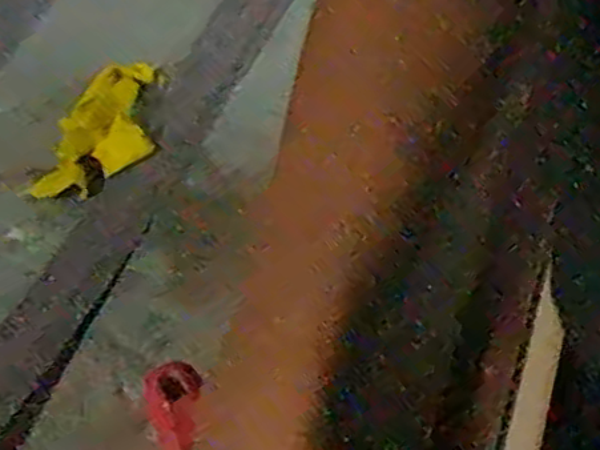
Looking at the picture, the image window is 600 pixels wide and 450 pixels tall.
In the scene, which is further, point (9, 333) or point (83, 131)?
point (83, 131)

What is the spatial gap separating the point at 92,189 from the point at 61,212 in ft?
0.069

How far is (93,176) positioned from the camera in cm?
47.6

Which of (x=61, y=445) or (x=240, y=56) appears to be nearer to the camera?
(x=61, y=445)

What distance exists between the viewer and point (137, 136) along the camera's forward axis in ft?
1.593

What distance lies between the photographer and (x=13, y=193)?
18.34 inches

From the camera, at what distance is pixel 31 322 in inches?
16.66

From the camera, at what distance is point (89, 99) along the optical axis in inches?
19.04

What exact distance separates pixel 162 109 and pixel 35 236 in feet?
0.342

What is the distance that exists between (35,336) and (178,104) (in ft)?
0.534

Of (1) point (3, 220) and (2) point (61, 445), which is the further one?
(1) point (3, 220)

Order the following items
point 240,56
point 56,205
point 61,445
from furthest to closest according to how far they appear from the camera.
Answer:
point 240,56
point 56,205
point 61,445

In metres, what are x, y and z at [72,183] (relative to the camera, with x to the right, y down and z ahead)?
(-0.126, -0.023, 0.472)

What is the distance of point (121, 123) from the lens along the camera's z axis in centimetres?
48.8

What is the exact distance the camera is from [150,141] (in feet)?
1.595

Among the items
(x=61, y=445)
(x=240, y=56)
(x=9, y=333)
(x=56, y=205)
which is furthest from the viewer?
(x=240, y=56)

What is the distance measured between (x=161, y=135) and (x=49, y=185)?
6.8 cm

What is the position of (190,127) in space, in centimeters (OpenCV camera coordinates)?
(-6.4, -5.7, 49.3)

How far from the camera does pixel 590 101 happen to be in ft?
0.979

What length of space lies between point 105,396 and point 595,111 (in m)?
0.250

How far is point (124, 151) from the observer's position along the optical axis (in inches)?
19.00

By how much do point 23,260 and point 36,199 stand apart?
0.036 m

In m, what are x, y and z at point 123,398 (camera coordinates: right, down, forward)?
(-0.082, 0.080, 0.393)
